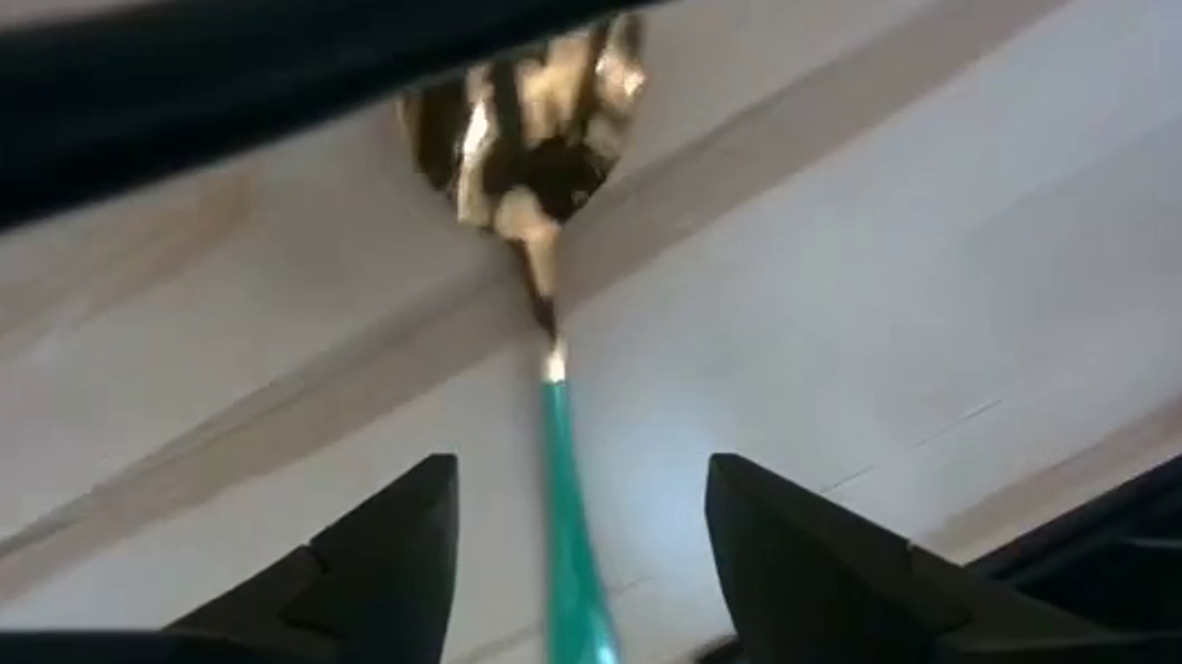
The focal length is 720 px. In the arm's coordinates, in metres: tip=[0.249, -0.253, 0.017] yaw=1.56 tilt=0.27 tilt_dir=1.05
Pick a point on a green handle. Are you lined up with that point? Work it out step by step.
Green handle: pixel (563, 542)
Where the gripper would land: (538, 395)
Offset right in the image: about 0.005 m
Offset up in the image: about -0.037 m
Image right, in the arm's axes = (cos(yaw), sin(yaw)) = (cos(1.56), sin(1.56)) = (0.011, 1.000)
Image up, in the arm's axes = (-sin(yaw), cos(yaw)) = (-1.000, 0.011)
Move = offset right * image right + offset up * image up = 0.005 * (0.011, 1.000) + (-0.037) * (-1.000, 0.011) = (0.037, 0.005) m
New position = tip + move = (0.249, -0.253) + (0.037, 0.005) = (0.286, -0.248) m
Distance to move = sqrt(0.037^2 + 0.005^2) = 0.037 m
Lined up (within 0.02 m)? 0.037 >= 0.02, so no
